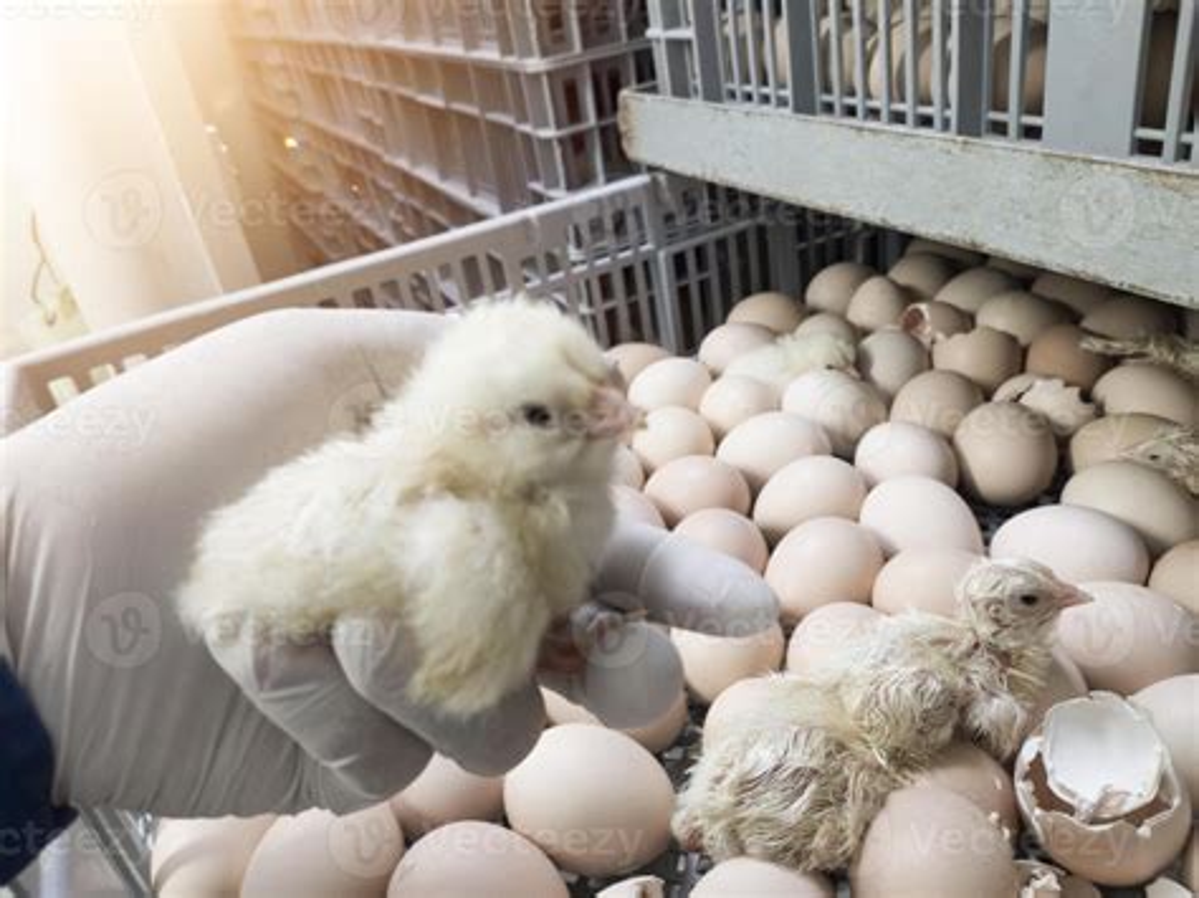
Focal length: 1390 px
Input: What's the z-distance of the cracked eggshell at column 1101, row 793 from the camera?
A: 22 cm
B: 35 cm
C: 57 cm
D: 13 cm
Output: B
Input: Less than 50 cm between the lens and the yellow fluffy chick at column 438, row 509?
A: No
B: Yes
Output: B
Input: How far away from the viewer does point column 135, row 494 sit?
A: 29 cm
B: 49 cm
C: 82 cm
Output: A
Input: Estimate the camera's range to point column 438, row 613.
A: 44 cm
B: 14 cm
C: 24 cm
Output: C
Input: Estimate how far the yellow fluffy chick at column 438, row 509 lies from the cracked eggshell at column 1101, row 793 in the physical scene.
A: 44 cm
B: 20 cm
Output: B
